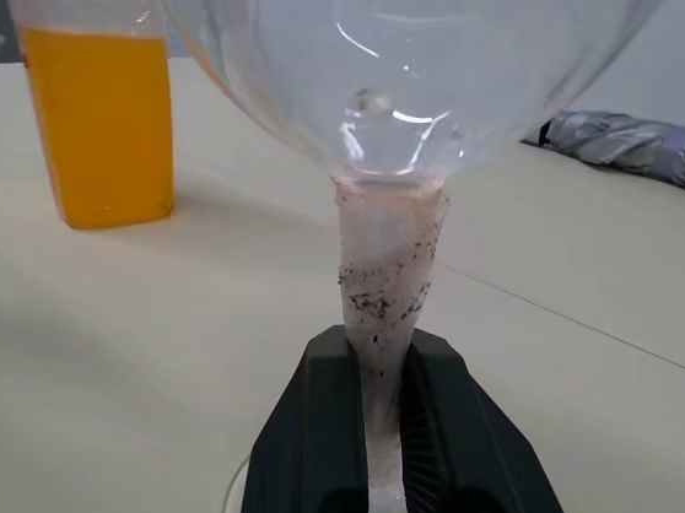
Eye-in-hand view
Set the gripper width for the drink at (100, 86): how wide is it? Give it in centimetres.

5.5 cm.

real length of the drink at (100, 86)? Give it in centimetres.

8.1 cm.

